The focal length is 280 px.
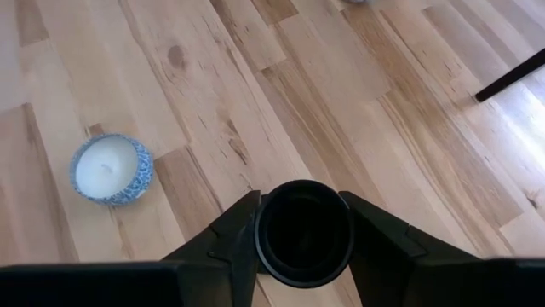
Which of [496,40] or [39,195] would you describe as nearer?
[39,195]

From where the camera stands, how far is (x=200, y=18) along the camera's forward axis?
0.326 meters

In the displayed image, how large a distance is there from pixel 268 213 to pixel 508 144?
12.50 inches

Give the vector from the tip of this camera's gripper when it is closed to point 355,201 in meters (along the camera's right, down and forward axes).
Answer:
(0.016, -0.002, -0.015)

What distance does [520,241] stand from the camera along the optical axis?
261 millimetres

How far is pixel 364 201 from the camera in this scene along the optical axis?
0.095 metres

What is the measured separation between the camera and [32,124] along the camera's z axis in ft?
0.922

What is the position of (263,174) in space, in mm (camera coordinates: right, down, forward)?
(-14, 20, 273)

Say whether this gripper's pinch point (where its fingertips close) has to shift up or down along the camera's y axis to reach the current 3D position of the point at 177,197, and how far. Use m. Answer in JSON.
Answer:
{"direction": "down", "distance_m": 0.023}

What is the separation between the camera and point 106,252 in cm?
24.7

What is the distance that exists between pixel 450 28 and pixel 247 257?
1.252 feet

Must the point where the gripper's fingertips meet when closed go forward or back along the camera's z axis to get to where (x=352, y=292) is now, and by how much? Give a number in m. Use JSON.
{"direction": "forward", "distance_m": 0.135}

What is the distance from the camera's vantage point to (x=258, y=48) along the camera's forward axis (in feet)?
1.036

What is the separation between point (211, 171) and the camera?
272mm

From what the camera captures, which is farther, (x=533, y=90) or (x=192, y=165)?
(x=533, y=90)

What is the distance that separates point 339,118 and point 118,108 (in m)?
0.233

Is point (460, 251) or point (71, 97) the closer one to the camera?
point (460, 251)

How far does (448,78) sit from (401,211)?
0.543 ft

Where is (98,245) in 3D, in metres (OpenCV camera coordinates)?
(-0.163, 0.083, 0.249)

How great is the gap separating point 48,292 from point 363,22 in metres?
0.368

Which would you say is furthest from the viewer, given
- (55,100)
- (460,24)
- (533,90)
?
(460,24)

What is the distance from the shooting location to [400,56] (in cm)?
31.8

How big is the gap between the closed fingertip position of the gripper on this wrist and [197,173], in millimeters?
185

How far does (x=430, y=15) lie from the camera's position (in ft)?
1.104

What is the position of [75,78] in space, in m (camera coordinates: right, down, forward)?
(-0.222, -0.083, 0.298)

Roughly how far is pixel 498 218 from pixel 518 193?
0.119ft

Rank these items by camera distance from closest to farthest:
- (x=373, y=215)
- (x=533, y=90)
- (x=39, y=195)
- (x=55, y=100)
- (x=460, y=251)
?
(x=460, y=251) < (x=373, y=215) < (x=39, y=195) < (x=55, y=100) < (x=533, y=90)
